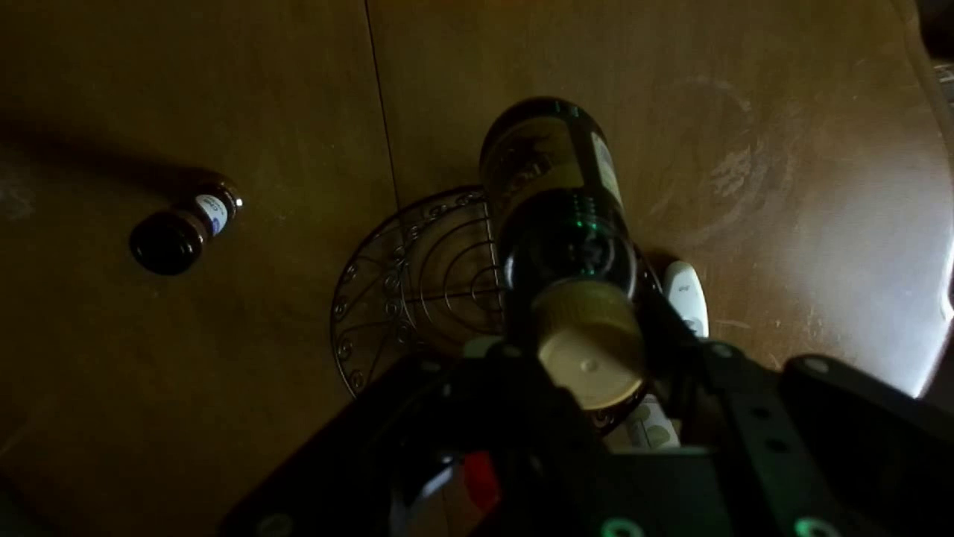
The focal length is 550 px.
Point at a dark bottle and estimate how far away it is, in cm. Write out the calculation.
Pixel: (170, 236)
Endpoints: (173, 206), (202, 249)
Size in the image = √((202 - 173)² + (249 - 206)²) = 52 px
True size ≈ 4.5 cm
Depth = focal length × true size / size in the image = 550 × 4.5 / 52 = 47.6 cm
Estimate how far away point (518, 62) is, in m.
0.485
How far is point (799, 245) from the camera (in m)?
0.567
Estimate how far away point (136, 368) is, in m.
0.640
